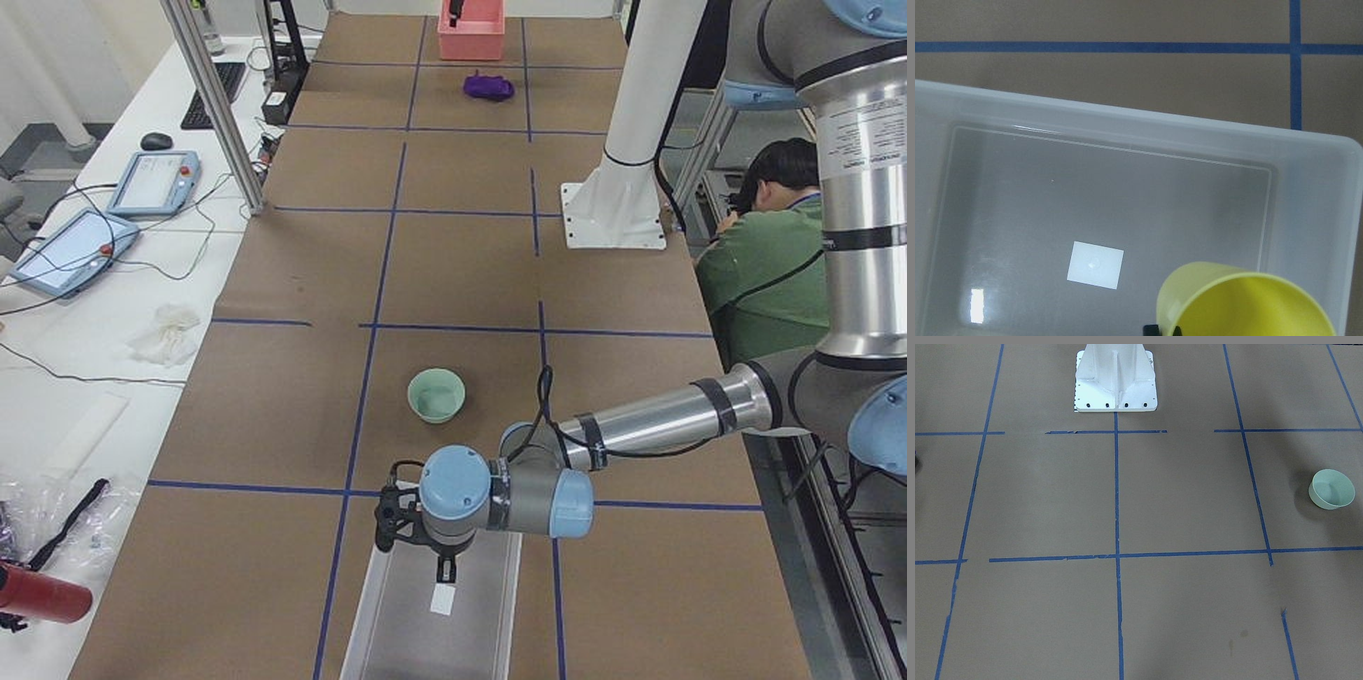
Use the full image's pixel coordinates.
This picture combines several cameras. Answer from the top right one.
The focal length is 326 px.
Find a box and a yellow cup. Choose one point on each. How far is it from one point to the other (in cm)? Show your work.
Box: pixel (1125, 116), depth ≈ 19.6 cm
Yellow cup: pixel (1244, 305), depth ≈ 21.4 cm
Difference across the image ≈ 14.3 cm
Depth difference = 21.4 - 19.6 = 1.8 cm
Distance = √(difference across the image² + depth difference²) = √(14.3² + 1.8²) = 14.4 cm
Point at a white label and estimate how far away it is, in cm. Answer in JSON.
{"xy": [1096, 265], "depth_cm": 28.7}
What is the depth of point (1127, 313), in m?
0.28
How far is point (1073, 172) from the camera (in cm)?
29.1
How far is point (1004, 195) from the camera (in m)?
0.29
